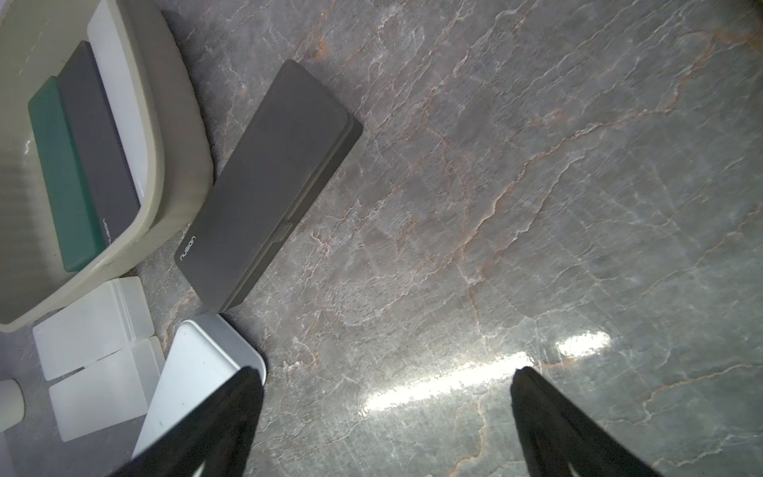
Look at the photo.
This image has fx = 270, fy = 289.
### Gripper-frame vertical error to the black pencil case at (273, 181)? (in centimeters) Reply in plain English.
The gripper's vertical error to the black pencil case at (273, 181), expressed in its own frame, is 3.0 cm up.

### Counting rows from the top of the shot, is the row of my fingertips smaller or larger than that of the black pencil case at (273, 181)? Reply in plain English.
The row number is larger for the fingertips.

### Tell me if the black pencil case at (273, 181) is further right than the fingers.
No

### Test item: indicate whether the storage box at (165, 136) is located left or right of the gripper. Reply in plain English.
To center on the storage box at (165, 136), the arm must translate left.

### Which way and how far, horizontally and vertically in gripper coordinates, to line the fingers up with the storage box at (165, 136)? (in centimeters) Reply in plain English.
The sideways and vertical offset from the gripper's axis to the storage box at (165, 136) is 17.0 cm left and 5.8 cm up.

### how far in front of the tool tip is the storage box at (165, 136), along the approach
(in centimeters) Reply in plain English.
Measured along the approach axis, the fingertips are short of the storage box at (165, 136) by 15.2 cm.

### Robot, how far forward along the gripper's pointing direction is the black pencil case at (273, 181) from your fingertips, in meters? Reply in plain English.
The gripper's remaining advance to be level with the black pencil case at (273, 181) is 0.131 m.

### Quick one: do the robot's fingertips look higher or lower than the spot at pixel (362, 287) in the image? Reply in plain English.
The robot's fingertips are lower in the image.

